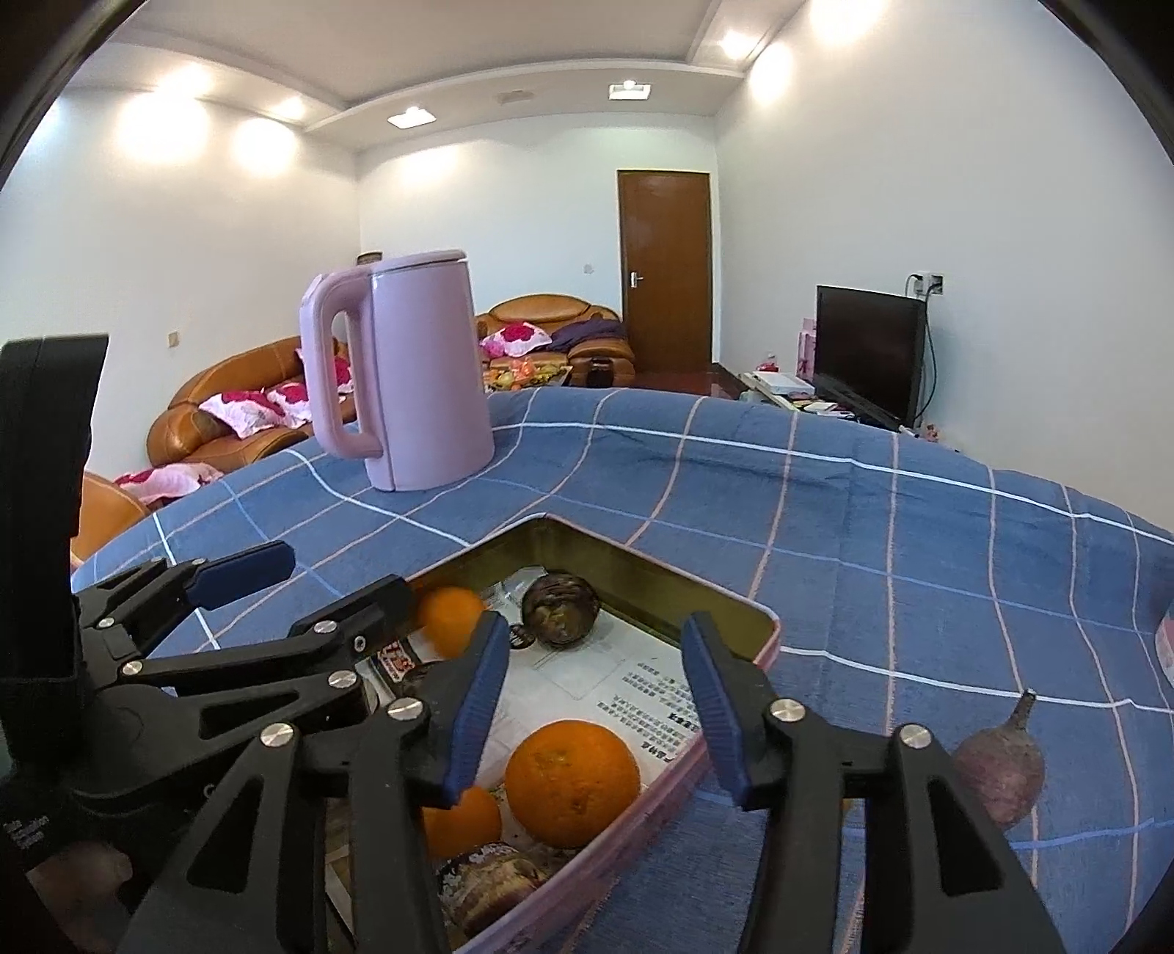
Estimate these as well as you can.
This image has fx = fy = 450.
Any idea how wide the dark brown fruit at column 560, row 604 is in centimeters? 3.7 centimeters.
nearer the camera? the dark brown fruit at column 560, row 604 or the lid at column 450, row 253 The dark brown fruit.
